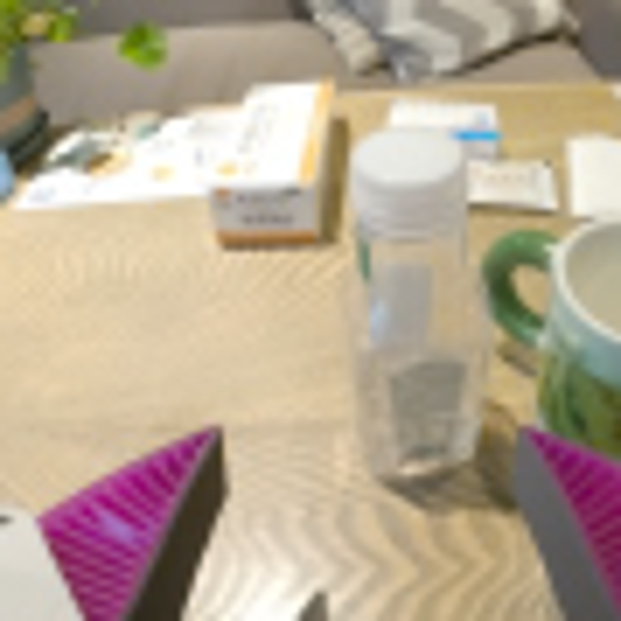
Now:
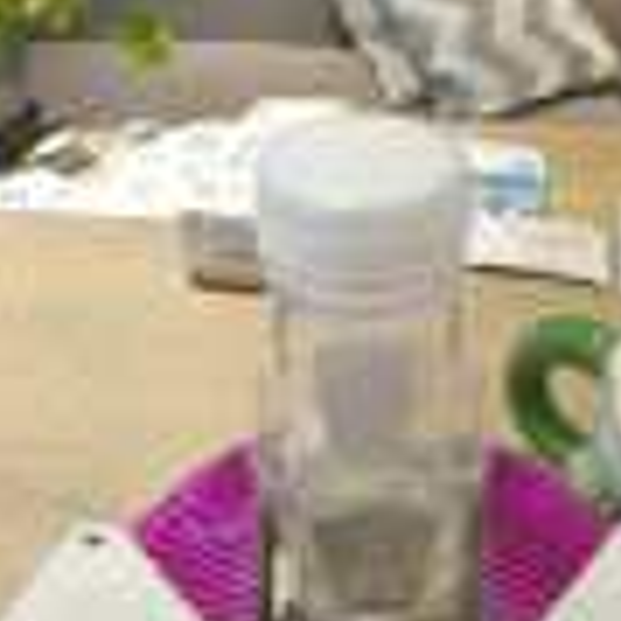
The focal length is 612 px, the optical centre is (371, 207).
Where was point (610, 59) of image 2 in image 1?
[554, 9]
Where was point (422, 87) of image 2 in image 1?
[380, 52]
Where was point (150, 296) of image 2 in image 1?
[189, 261]
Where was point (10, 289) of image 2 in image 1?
[65, 273]
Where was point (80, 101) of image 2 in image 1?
[59, 100]
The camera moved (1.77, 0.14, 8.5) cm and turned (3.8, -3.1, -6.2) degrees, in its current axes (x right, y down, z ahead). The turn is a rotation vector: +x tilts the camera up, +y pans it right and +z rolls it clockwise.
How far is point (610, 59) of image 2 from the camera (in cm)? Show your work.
Same point in image 1: (554, 9)
Lens distortion: too large to triangulate
Depth: about 110.8 cm
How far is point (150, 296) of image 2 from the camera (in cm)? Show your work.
Same point in image 1: (189, 261)
Lens distortion: too large to triangulate
Depth: about 33.3 cm
